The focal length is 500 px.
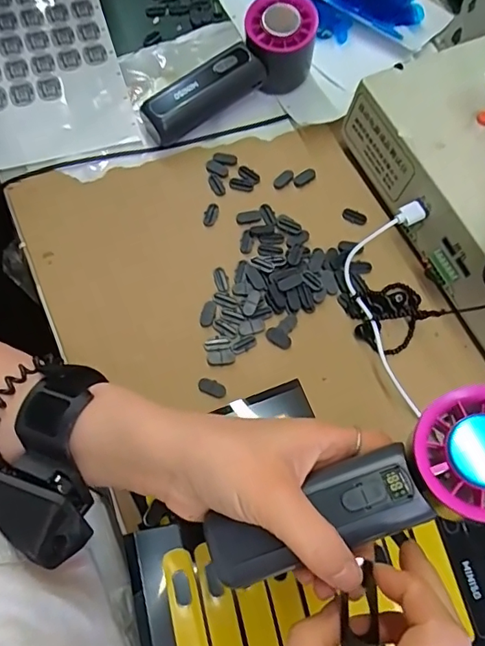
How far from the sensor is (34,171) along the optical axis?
1.323 feet

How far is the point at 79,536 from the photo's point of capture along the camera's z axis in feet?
0.796

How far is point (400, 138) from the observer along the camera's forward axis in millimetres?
365

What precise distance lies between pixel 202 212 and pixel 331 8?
0.798 feet

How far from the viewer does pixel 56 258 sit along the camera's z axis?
1.244ft

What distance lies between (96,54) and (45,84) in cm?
5.7

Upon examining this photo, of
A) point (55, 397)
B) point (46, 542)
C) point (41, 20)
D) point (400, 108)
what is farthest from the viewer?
point (41, 20)

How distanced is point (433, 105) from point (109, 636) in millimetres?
405

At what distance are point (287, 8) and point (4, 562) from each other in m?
0.434

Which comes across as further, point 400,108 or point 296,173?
point 296,173

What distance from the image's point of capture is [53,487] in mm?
246

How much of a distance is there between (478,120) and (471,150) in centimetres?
2.7

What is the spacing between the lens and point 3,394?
0.874 ft

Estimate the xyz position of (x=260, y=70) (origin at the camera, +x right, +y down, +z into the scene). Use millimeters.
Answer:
(14, -204, 421)

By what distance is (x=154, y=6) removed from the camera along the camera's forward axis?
485mm

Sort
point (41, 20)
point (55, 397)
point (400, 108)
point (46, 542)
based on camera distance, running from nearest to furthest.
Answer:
1. point (46, 542)
2. point (55, 397)
3. point (400, 108)
4. point (41, 20)

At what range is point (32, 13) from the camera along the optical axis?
1.549 ft

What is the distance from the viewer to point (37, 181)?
401 mm

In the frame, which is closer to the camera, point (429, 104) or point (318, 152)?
point (429, 104)

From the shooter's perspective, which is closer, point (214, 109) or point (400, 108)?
point (400, 108)

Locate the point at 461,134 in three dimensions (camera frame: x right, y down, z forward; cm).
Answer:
(15.4, -13.2, 37.0)

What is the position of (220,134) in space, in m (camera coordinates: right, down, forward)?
(-0.019, -0.157, 0.431)

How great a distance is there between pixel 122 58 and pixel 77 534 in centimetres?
40.1
